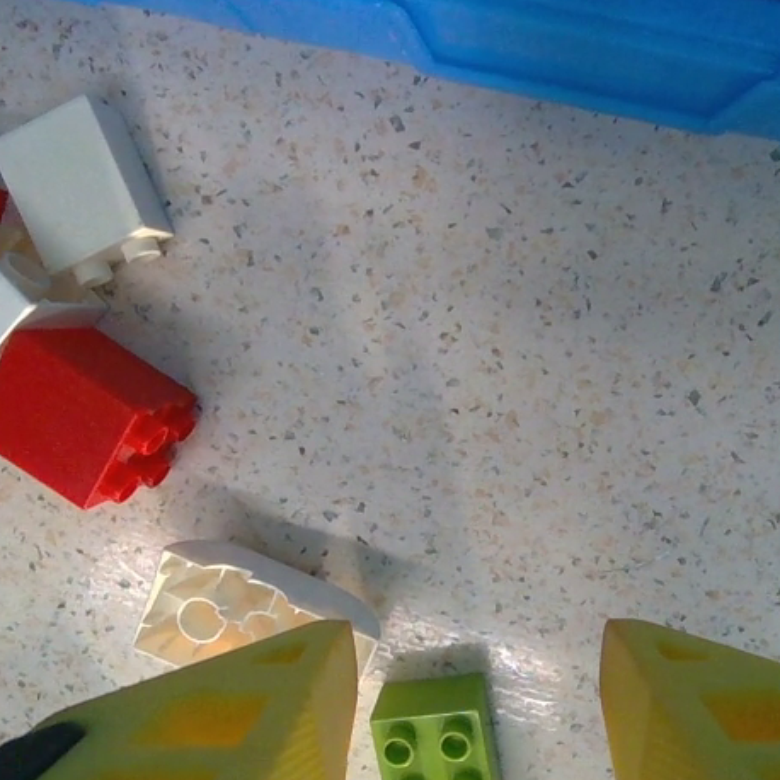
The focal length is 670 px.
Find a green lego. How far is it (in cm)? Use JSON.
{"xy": [433, 731], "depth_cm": 18.4}
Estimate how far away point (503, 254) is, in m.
0.185
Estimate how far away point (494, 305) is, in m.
0.187
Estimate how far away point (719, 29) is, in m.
0.122
